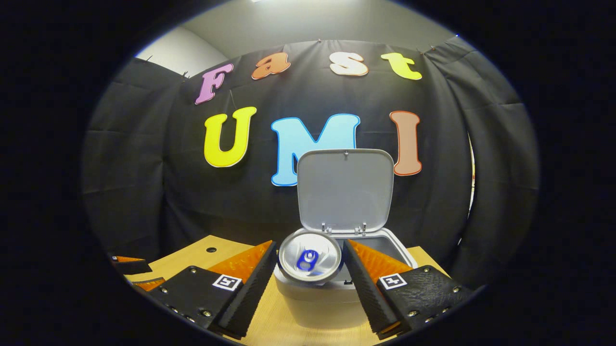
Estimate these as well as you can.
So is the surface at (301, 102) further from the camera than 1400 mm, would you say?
No

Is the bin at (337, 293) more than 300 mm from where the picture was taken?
No

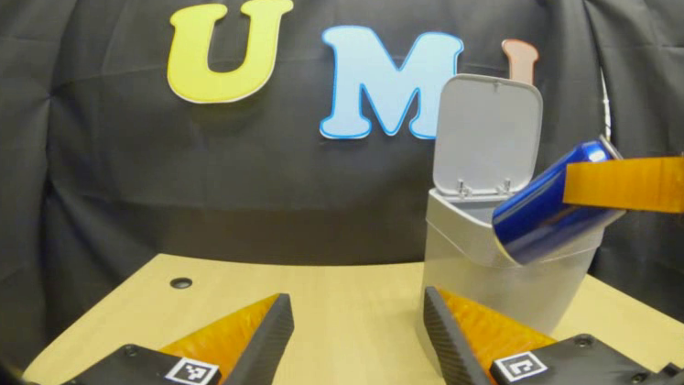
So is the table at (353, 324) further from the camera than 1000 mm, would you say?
No

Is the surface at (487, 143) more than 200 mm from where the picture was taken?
Yes

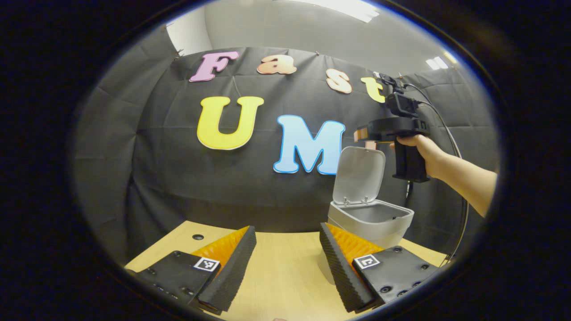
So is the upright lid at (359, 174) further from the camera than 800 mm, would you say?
No

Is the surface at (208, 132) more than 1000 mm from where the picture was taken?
No

